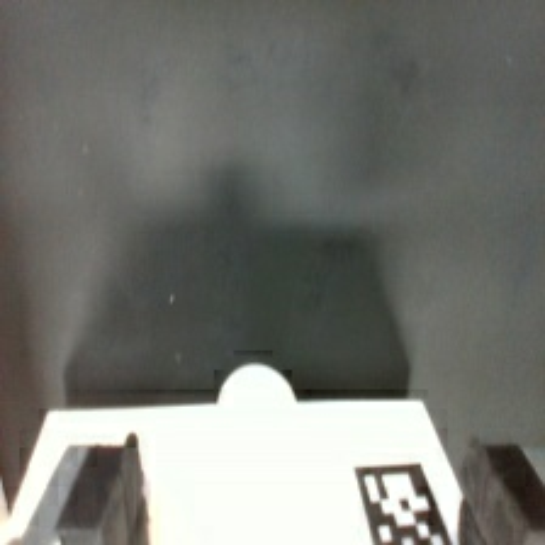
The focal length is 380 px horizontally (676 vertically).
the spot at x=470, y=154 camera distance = 0.111 meters
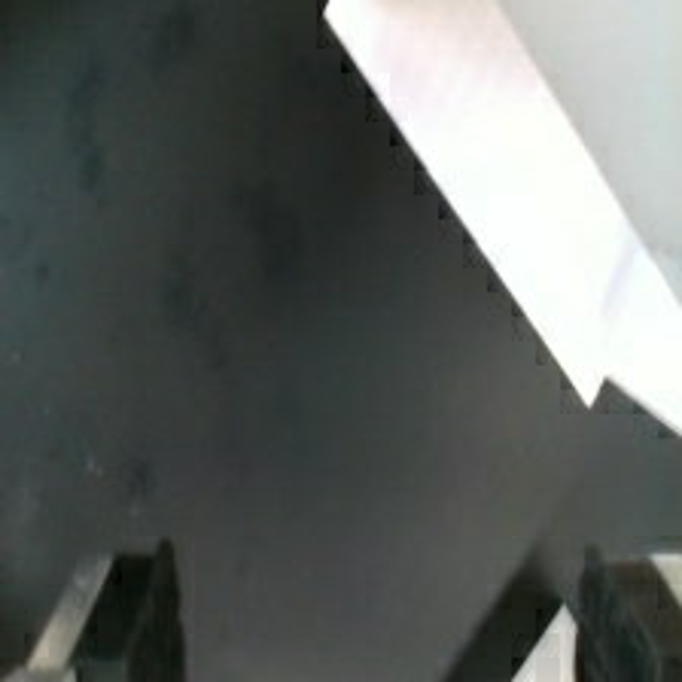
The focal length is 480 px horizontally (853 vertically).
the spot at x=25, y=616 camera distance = 0.155 meters
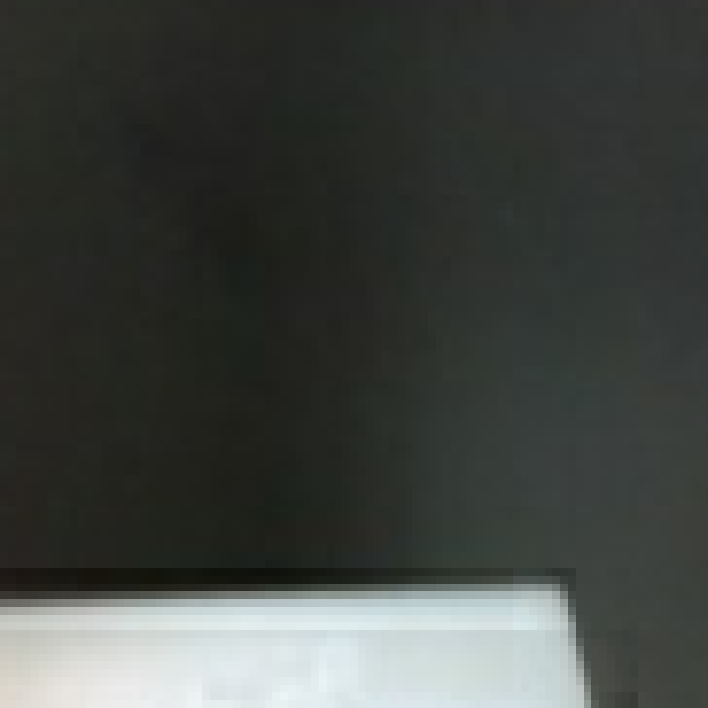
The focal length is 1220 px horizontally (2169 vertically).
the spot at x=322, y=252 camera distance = 0.131 meters
